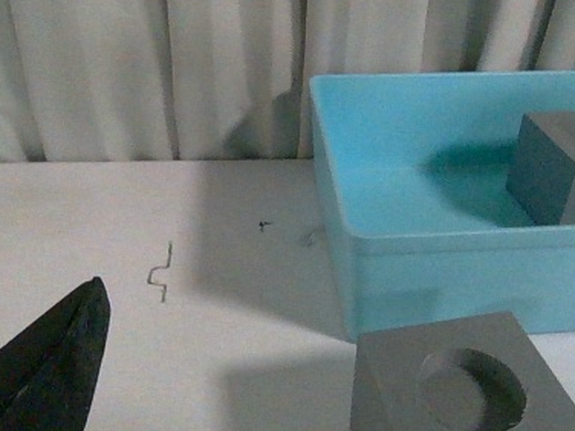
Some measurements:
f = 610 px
Q: For a straight-on approach to the round-recess cube near (x=473, y=425), what lateral and vertical repositioning does the gripper need first? I need it in centimeters. Round it.
A: 8 centimeters right, 19 centimeters down.
Q: How far from the camera would you say the round-recess cube near (x=473, y=425) is? I need it in centimeters. Round it.
A: 29 centimeters.
